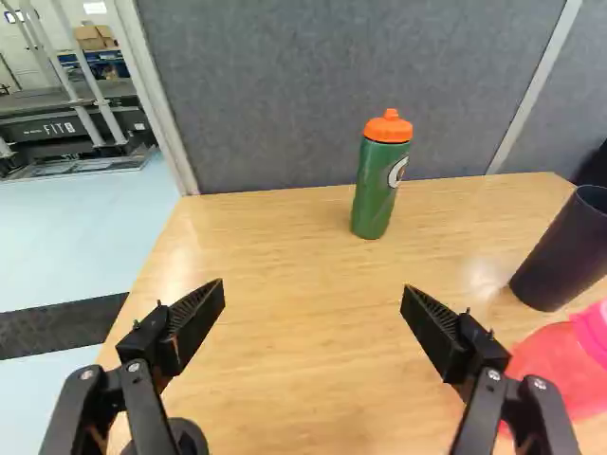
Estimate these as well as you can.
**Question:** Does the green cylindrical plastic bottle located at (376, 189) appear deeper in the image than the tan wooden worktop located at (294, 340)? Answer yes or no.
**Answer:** Yes.

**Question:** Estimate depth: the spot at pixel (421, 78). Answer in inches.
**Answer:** It's 19.3 inches away.

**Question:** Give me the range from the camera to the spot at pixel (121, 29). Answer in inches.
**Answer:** 13.6 inches from the camera.

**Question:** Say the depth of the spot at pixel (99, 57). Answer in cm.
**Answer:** The depth is 363.6 centimetres.

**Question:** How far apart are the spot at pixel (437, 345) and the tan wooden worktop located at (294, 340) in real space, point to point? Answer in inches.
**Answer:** I get 8.1 inches.

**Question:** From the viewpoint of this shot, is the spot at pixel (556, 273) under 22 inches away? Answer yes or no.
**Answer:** Yes.

